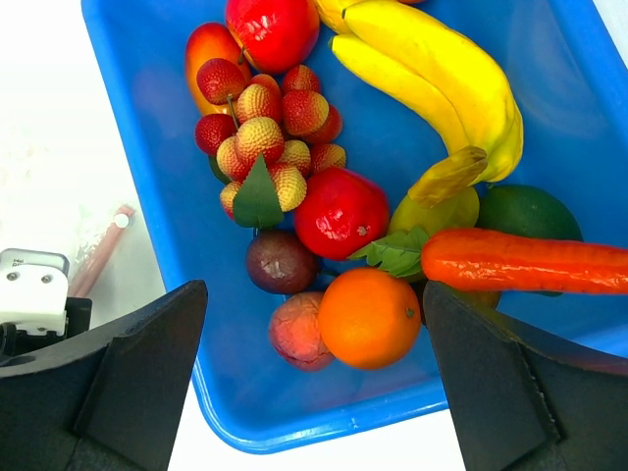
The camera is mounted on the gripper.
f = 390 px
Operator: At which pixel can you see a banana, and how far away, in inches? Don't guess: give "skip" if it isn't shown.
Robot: (432, 59), 11 in
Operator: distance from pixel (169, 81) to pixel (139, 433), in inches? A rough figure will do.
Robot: 13
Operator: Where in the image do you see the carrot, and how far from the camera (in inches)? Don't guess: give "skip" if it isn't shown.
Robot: (530, 260), 9 in
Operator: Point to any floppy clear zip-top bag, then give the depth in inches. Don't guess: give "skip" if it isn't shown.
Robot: skip
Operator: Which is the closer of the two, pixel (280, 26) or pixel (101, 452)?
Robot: pixel (101, 452)
